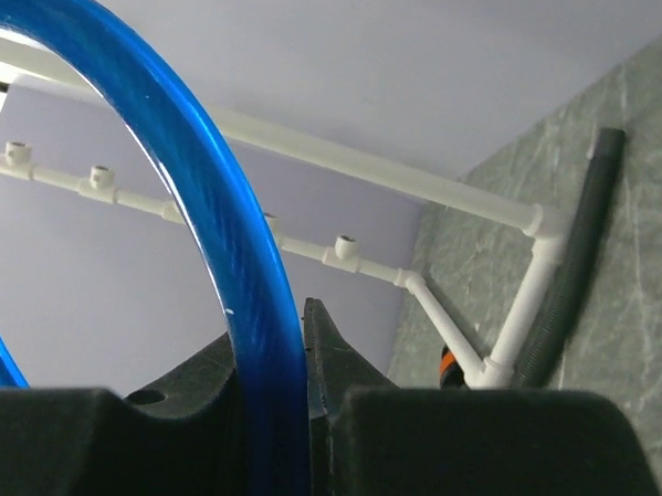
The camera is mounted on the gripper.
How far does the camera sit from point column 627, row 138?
463 millimetres
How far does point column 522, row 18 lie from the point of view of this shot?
489 millimetres
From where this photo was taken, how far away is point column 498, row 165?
718 millimetres
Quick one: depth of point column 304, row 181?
992 millimetres
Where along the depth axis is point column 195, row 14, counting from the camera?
622 millimetres
